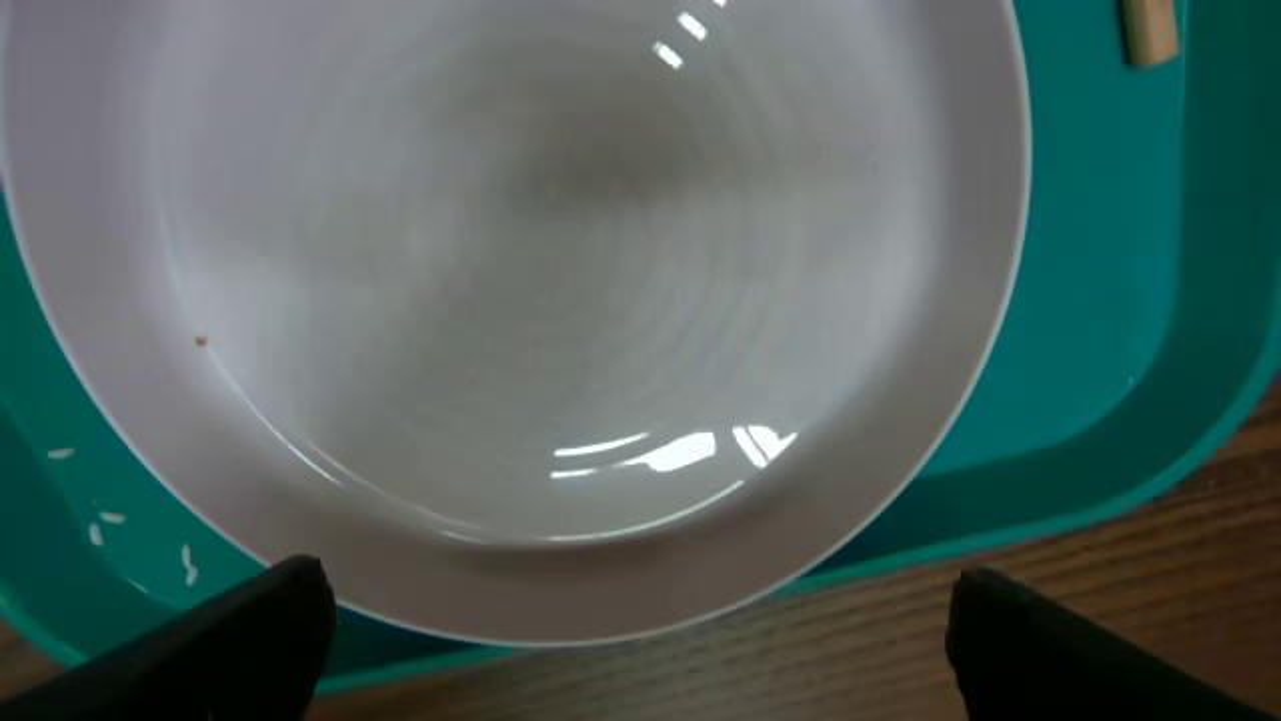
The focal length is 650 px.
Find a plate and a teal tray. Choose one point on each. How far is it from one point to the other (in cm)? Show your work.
Plate: pixel (523, 279), depth ~ 14.3 cm
Teal tray: pixel (1135, 353), depth ~ 15.6 cm
Difference across the image ~ 14.7 cm
Depth difference = 15.6 - 14.3 = 1.3 cm
Distance = sqrt(difference across the image**2 + depth difference**2) = sqrt(14.7**2 + 1.3**2) = 14.8 cm
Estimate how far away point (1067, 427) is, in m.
0.16
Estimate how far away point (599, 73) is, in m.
0.13
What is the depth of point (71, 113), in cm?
11.6
